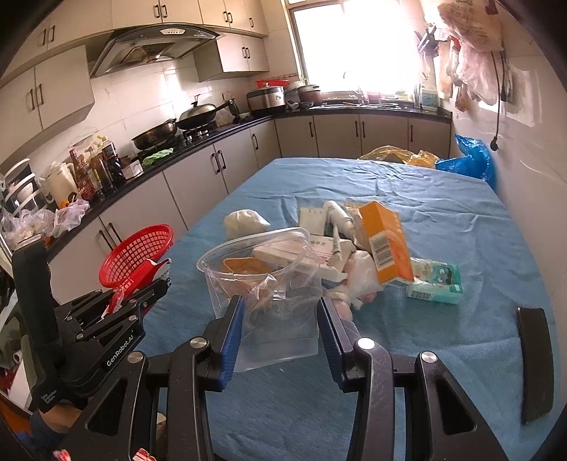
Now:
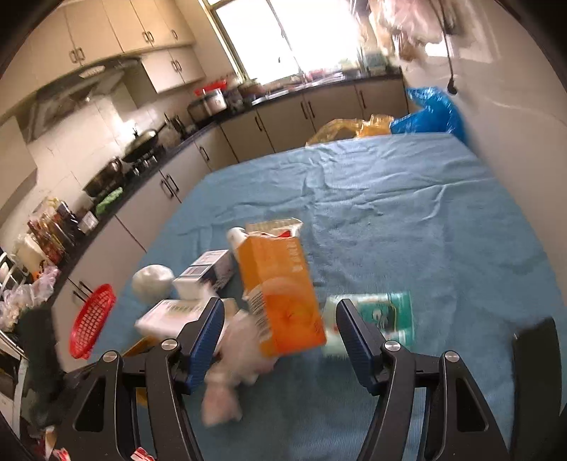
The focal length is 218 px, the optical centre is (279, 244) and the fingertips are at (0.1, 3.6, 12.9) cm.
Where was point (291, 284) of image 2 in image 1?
[397, 238]
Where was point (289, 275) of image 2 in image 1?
[396, 233]
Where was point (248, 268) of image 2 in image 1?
[371, 221]
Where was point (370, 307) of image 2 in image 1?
[438, 266]
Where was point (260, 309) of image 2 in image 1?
[382, 247]
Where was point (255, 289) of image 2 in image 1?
[378, 234]
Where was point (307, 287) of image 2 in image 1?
[404, 244]
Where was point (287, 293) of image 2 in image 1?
[397, 242]
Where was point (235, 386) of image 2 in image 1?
[349, 307]
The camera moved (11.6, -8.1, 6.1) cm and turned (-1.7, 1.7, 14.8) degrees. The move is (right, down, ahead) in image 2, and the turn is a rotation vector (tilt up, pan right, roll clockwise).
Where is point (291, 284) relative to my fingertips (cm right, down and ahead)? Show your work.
Same point in image 1: (397, 238)
Lens distortion: too large to triangulate
Depth by eye ≈ 17.0 cm
Right of the camera = (x - centre x) × depth / focal length = (291 - 279) × 17.0 / 218 = 0.9 cm
Down from the camera = (y - centre y) × depth / focal length = (284 - 244) × 17.0 / 218 = 3.1 cm
Offset = (right, down, depth) - fingertips = (0.9, 3.1, 17.0) - (0.1, 3.6, 12.9) = (0.8, -0.5, 4.1) cm
Between the fingers? no
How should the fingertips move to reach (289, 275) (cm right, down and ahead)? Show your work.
Same point in image 1: (396, 233)
Lens distortion: too large to triangulate
Depth by eye ≈ 17.4 cm
Right of the camera = (x - centre x) × depth / focal length = (289 - 279) × 17.4 / 218 = 0.8 cm
Down from the camera = (y - centre y) × depth / focal length = (275 - 244) × 17.4 / 218 = 2.5 cm
Offset = (right, down, depth) - fingertips = (0.8, 2.5, 17.4) - (0.1, 3.6, 12.9) = (0.7, -1.1, 4.5) cm
Between the fingers? no
